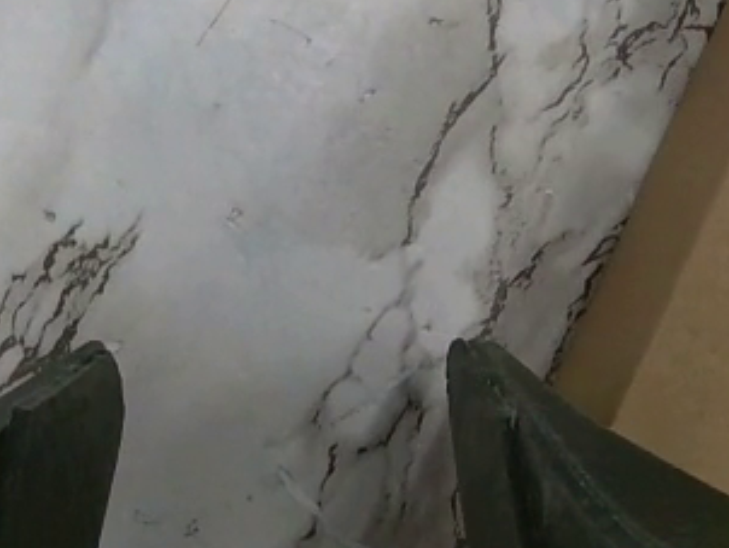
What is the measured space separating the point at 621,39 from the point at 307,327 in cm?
7.6

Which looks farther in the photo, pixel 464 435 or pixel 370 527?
pixel 370 527

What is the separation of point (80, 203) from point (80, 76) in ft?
0.07

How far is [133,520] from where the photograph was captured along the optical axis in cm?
15.8

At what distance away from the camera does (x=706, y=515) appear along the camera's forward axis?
81mm

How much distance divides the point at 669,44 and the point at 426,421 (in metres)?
0.08

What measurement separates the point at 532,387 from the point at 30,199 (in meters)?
0.09

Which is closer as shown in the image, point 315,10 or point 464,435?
point 464,435

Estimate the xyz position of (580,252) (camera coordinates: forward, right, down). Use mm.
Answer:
(170, 38, -4)

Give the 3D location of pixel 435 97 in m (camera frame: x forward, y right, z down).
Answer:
(0.164, 0.012, -0.031)

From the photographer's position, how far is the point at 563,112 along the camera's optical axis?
16.8cm

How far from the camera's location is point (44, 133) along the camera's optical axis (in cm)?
15.3

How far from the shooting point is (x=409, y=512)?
16.6 cm

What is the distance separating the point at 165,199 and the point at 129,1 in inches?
1.32

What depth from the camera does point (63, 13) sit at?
15.3cm

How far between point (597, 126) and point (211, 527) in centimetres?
9.7

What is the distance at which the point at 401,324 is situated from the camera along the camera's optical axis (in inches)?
6.48

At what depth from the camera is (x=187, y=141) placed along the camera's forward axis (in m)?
0.16

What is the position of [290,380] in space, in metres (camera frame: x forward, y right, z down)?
(0.162, -0.013, 0.018)

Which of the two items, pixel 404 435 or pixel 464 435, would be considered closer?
pixel 464 435

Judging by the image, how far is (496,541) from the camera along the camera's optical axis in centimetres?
11.7
